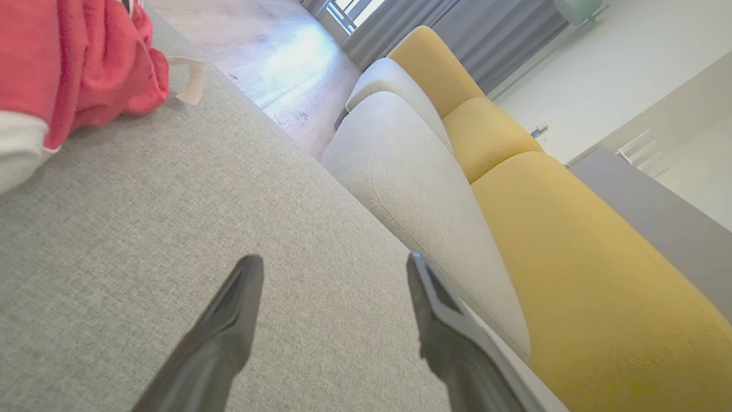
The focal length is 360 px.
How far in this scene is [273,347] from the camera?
194 mm

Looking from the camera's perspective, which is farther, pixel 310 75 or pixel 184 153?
pixel 310 75

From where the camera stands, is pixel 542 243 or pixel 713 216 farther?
pixel 713 216

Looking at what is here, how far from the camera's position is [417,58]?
2.73 meters

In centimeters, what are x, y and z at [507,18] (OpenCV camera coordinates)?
(122.8, -163.5, 338.1)

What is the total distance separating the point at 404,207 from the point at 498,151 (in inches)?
50.13

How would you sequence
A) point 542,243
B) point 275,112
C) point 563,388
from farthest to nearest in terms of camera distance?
point 275,112 → point 542,243 → point 563,388

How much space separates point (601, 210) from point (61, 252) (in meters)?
1.28

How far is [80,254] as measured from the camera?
0.483 feet

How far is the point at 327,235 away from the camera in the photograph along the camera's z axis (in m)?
0.31

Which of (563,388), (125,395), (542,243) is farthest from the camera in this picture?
(542,243)

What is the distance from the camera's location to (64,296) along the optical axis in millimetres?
133

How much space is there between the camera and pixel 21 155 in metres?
0.11

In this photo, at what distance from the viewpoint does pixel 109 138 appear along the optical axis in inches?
7.89

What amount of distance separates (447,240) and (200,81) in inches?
22.23

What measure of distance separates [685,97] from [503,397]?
224.9 centimetres

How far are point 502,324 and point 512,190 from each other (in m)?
0.85

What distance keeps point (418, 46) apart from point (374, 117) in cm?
181.4

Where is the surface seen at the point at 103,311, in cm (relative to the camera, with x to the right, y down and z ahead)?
(-11.2, 4.5, 14.1)

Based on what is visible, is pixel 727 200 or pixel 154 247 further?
pixel 727 200

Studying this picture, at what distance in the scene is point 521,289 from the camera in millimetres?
1033

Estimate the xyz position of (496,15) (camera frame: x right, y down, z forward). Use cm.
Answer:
(112.9, -166.5, 337.2)

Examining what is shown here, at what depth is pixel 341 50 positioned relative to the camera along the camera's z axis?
335.2 cm
